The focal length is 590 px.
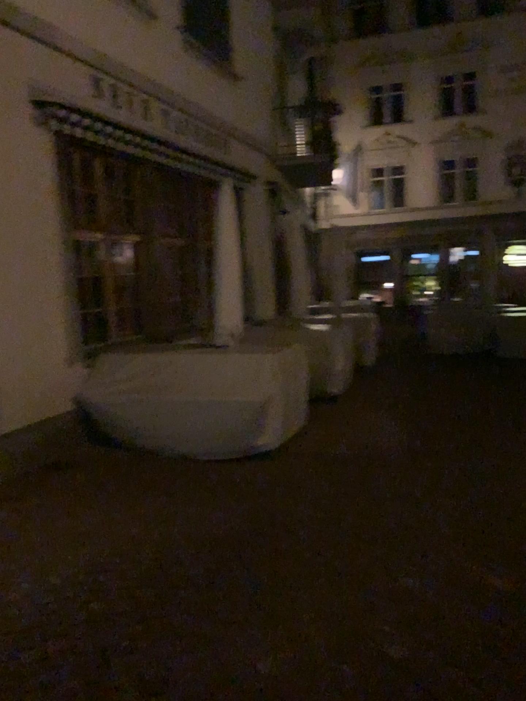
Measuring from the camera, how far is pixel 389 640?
2584 millimetres

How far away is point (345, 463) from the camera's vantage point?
492cm

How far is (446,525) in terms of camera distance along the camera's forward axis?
3766 millimetres

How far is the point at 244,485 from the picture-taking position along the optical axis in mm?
4418

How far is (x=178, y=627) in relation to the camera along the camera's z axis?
263 cm

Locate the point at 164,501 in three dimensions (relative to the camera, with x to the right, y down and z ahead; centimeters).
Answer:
(-67, 110, 407)

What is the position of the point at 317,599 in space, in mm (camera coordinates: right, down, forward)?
(275, 1261, 2883)

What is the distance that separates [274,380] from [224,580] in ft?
6.65

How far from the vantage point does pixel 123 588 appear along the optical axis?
2936mm

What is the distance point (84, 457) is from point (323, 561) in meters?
2.53

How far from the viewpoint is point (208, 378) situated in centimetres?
496

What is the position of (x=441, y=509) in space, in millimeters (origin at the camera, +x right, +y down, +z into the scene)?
(1224, 1137, 4012)

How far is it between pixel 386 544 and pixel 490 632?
87 centimetres

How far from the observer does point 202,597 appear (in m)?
2.87

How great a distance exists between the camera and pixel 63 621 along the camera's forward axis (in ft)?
8.76

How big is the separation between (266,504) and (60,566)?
1425 mm
